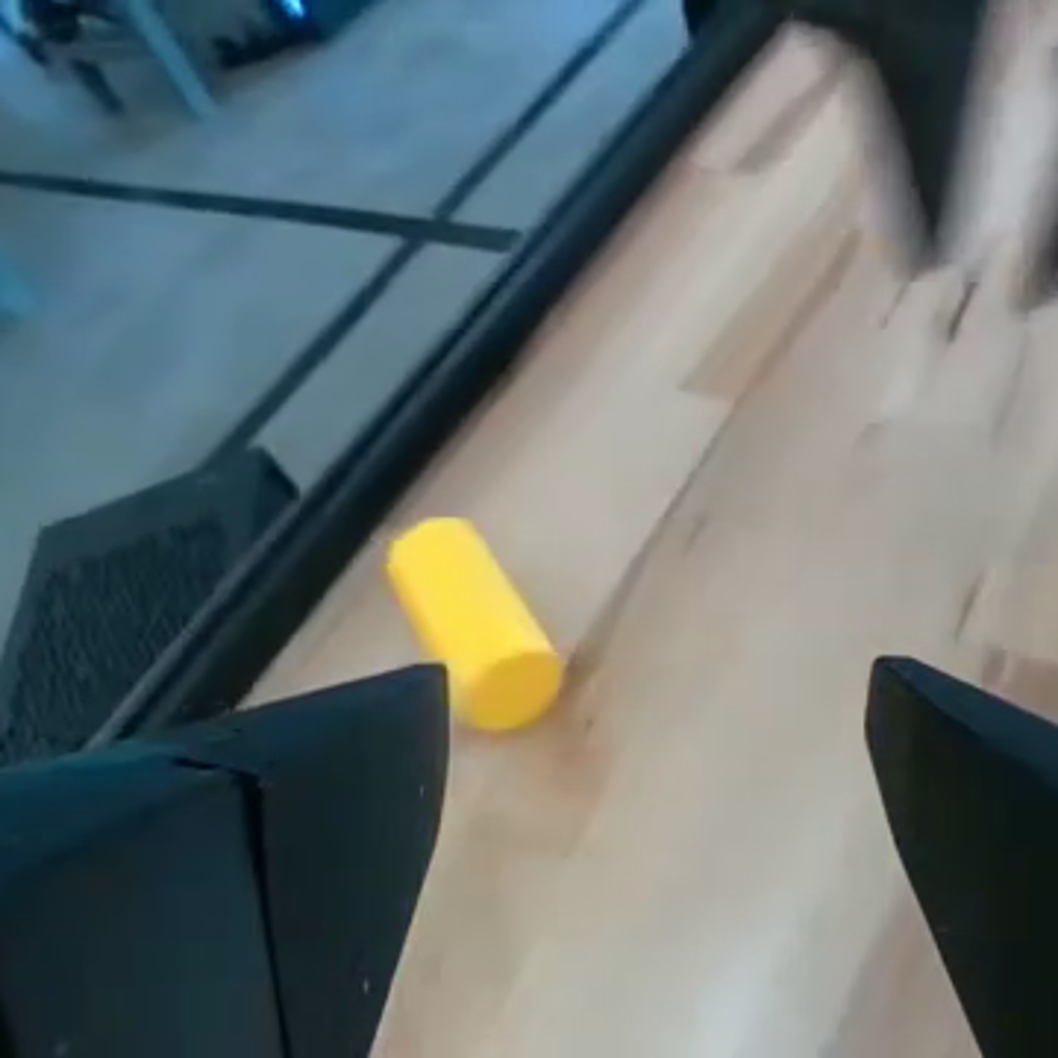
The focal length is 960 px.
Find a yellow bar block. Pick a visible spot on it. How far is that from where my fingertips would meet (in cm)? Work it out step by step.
Where the fingertips would meet: at (656, 705), depth: about 11.0 cm
Yellow bar block: at (477, 630), depth: about 25.9 cm
Ahead = object depth - fingertip depth = 25.9 - 11.0 = 14.9 cm
Right of the fingertips: about -3.5 cm
Down from the fingertips: about 0.6 cm
Distance = sqrt(ahead^2 + right^2 + down^2) = sqrt(14.9^2 + (-3.5)^2 + 0.6^2) = 15.3 cm
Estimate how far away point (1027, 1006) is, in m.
0.075
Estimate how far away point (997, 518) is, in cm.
25.3
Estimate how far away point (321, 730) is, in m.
0.081
